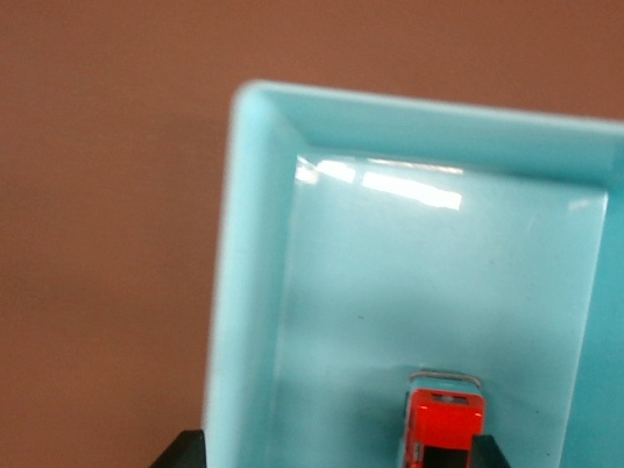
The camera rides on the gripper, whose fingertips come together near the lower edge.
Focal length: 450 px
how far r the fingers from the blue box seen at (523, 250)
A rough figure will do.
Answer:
about 8 in
